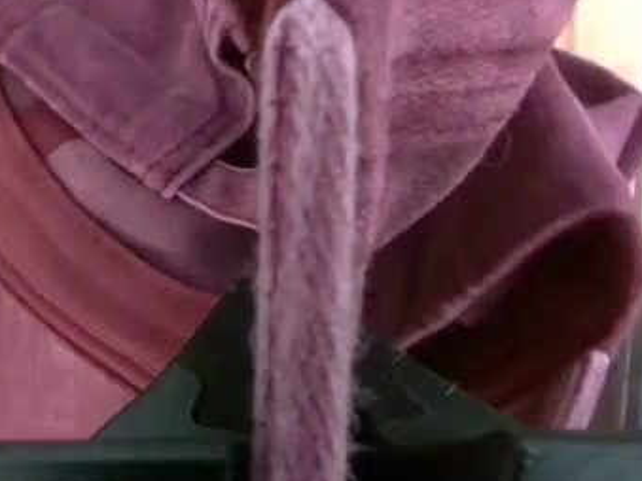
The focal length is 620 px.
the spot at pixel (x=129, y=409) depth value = 6.2 centimetres.
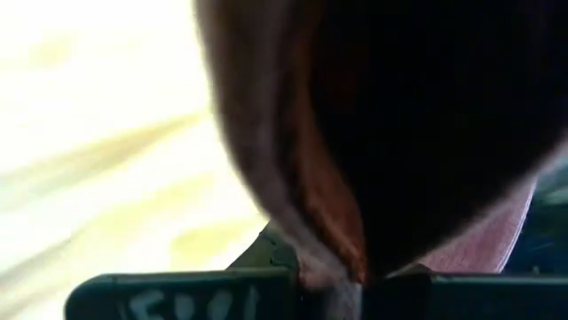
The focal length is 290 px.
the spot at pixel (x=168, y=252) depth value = 22.8 centimetres.
